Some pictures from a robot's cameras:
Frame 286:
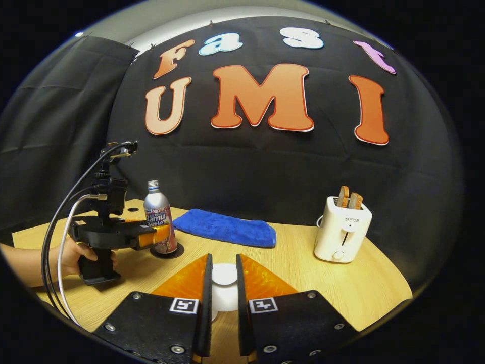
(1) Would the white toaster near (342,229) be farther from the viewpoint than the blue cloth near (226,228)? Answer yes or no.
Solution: No.
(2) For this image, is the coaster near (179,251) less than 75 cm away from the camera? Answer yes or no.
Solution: Yes.
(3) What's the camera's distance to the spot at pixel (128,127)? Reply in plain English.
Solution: It's about 74.4 cm away.
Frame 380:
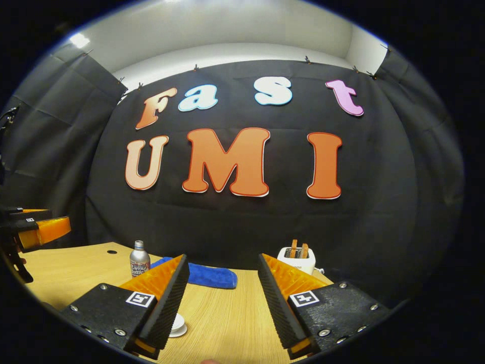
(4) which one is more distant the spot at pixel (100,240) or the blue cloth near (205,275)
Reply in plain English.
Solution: The spot at pixel (100,240), by depth.
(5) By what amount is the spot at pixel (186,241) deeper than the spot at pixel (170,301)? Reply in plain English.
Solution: Estimated 57.8 cm.
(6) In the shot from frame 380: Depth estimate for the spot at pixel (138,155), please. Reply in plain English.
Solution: I'd estimate 75.9 cm.
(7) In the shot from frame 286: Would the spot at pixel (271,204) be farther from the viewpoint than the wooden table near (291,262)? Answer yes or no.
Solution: Yes.
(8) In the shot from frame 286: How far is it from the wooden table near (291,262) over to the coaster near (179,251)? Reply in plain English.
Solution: Roughly 30.0 cm.
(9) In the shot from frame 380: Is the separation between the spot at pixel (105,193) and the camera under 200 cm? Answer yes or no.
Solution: Yes.
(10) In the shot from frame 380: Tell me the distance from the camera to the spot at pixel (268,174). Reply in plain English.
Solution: It's about 61.4 cm away.
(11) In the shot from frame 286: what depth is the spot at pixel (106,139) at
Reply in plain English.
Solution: 76.8 cm from the camera.
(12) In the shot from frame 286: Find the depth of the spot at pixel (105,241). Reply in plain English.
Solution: Roughly 14.4 cm from the viewpoint.
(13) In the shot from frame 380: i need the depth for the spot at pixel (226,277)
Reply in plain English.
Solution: Maybe 51.5 cm.
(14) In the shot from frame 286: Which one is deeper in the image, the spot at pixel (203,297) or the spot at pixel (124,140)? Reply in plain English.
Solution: The spot at pixel (124,140) is deeper.
